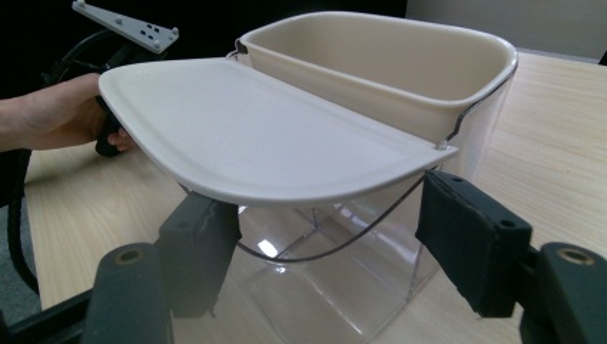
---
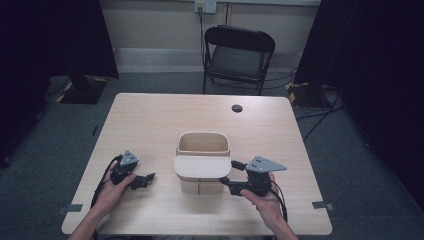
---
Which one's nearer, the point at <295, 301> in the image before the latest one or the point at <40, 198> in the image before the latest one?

the point at <295, 301> in the image before the latest one

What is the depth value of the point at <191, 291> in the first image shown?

roughly 0.072 m

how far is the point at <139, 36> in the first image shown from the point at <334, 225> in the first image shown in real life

roughly 0.245 m

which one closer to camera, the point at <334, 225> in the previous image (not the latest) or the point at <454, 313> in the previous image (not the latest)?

the point at <454, 313> in the previous image (not the latest)

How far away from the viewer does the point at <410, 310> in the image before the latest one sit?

roughly 0.194 m

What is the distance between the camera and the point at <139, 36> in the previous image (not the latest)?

roughly 0.284 m

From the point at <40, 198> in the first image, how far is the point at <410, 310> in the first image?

roughly 0.387 m

